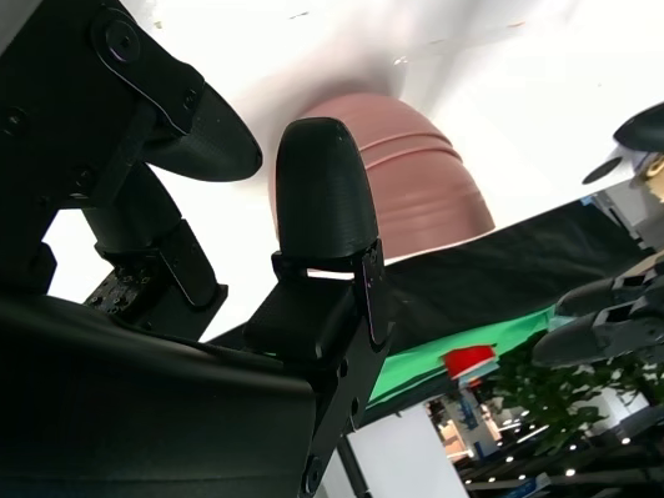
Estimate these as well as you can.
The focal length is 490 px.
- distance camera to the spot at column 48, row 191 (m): 0.065
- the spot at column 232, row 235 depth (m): 0.399
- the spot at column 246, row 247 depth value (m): 0.427
